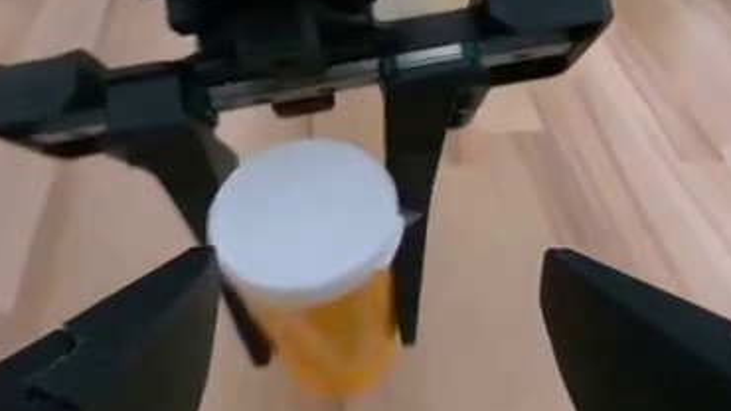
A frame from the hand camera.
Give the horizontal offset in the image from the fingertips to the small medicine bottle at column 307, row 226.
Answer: 16 millimeters left to line up with the small medicine bottle at column 307, row 226.
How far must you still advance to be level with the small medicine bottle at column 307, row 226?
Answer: The small medicine bottle at column 307, row 226: 44 millimeters.
